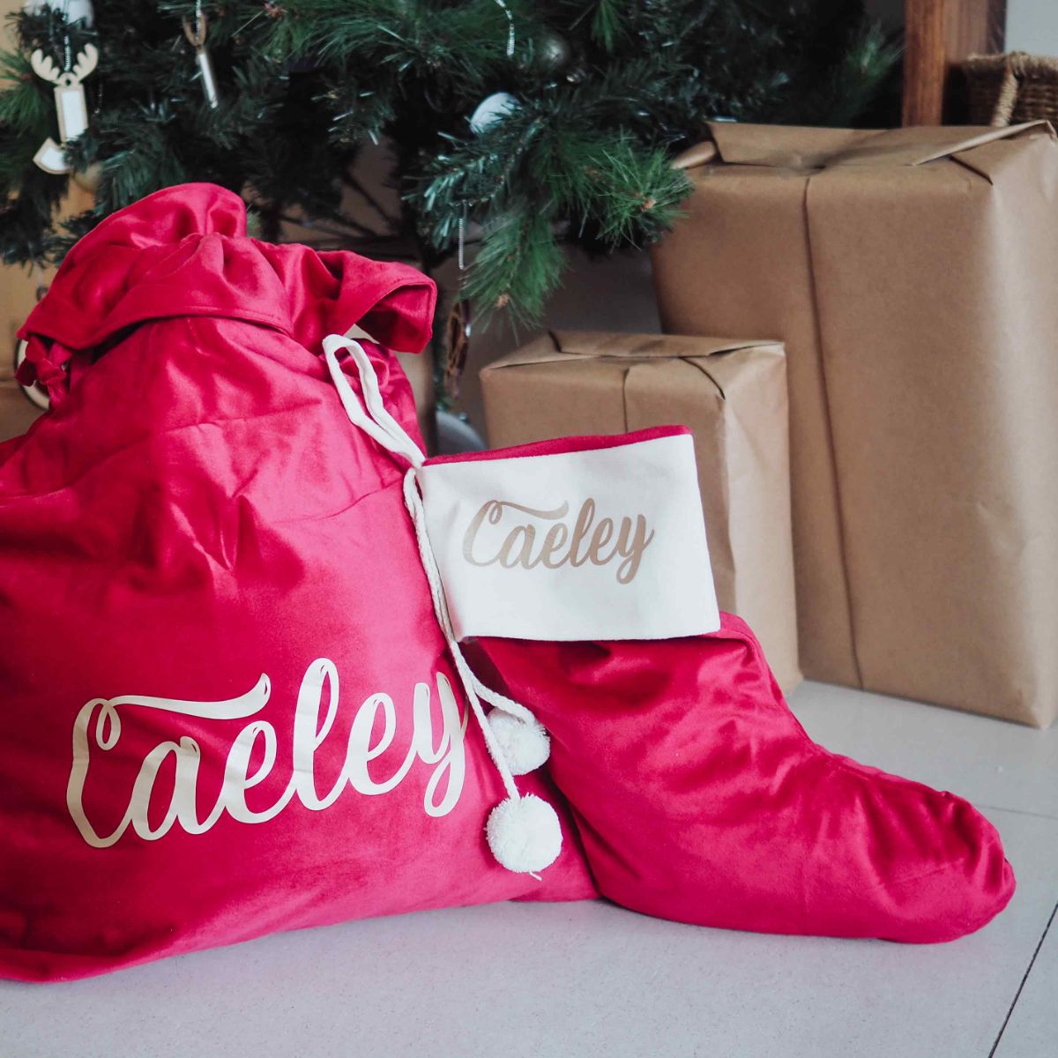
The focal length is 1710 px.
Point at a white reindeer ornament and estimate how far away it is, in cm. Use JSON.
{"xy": [64, 104], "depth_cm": 141.9}
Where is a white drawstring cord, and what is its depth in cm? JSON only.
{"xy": [514, 816], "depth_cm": 114.2}
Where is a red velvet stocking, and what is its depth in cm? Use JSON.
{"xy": [745, 797], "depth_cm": 113.7}
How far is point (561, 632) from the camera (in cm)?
113.5
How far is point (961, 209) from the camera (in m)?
1.261
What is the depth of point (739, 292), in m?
1.392
